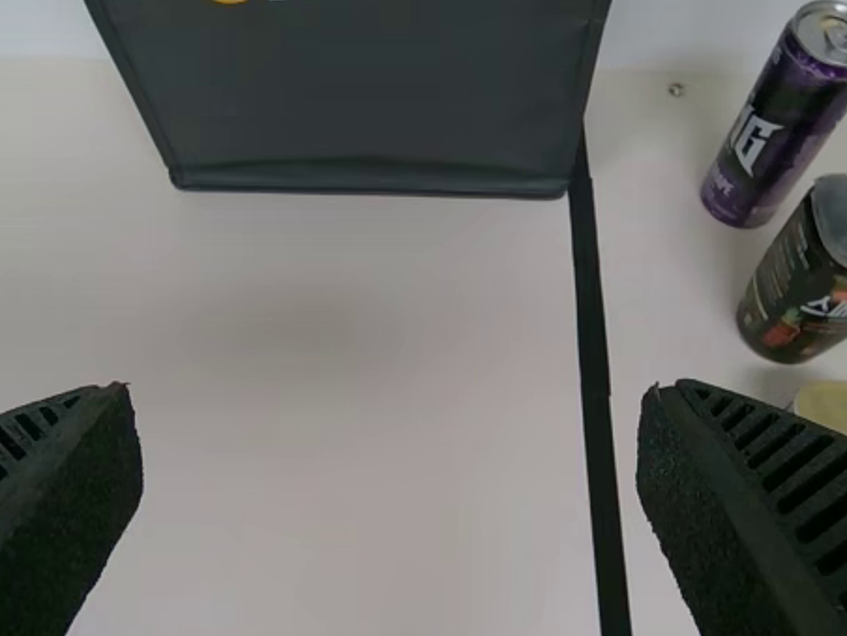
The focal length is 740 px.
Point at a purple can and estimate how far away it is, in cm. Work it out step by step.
Pixel: (829, 51)
Opposite edges: (752, 93), (828, 134)
Size in pixels = sqrt((828 - 752)**2 + (134 - 93)**2) = 86 px
True size ~ 5.2 cm
Distance from the camera = focal length * true size / size in pixels = 740 * 5.2 / 86 = 44.7 cm
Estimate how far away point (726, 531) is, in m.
0.083
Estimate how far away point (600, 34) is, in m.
0.419
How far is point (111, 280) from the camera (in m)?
0.507
